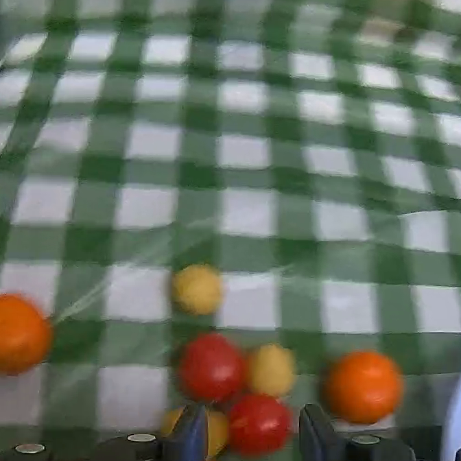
After a horizontal mirror of the image, is the yellow fruit seen at [272, 362] found to the right or left of the plastic-wrapped orange fruit seen at [9, 331]?
left
To carry something from the plastic-wrapped orange fruit seen at [9, 331] over to the yellow fruit seen at [272, 362], which direction in the camera image does the arm travel, left or right?
right
If a hook dragged the checked cloth seen at [444, 92] horizontally until it reached the nearer side edge of the picture, would it move right or left?
right
To reach the checked cloth seen at [444, 92] from the image centre, should the gripper move towards or away from the image's right edge?
towards
